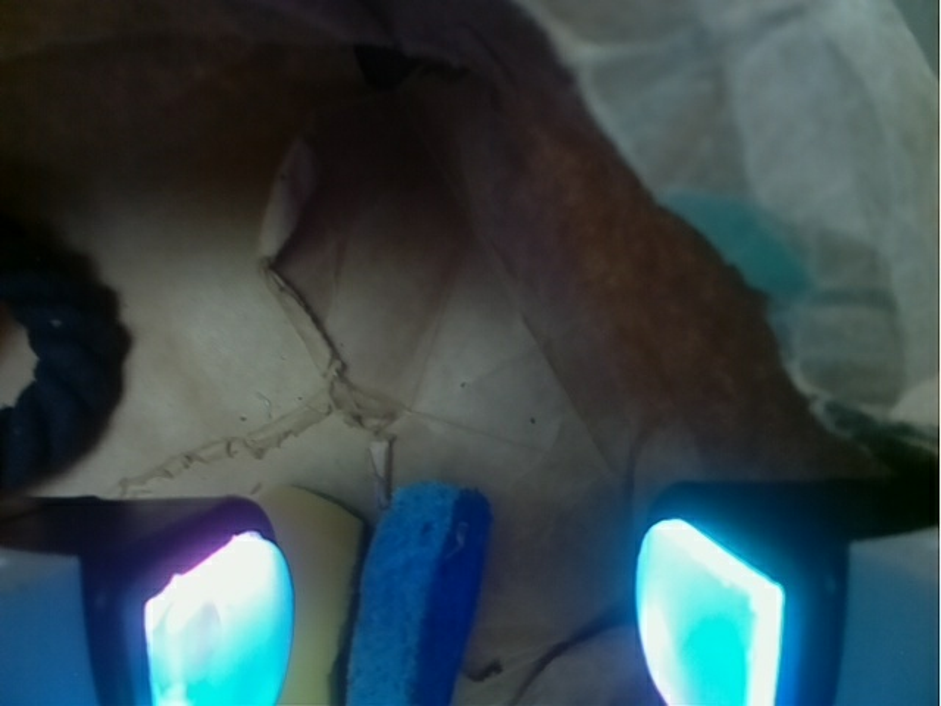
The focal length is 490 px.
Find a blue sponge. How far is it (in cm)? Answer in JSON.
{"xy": [422, 569], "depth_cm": 8.9}
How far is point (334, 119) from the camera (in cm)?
11.0
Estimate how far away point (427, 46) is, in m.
0.11
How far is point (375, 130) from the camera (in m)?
0.12
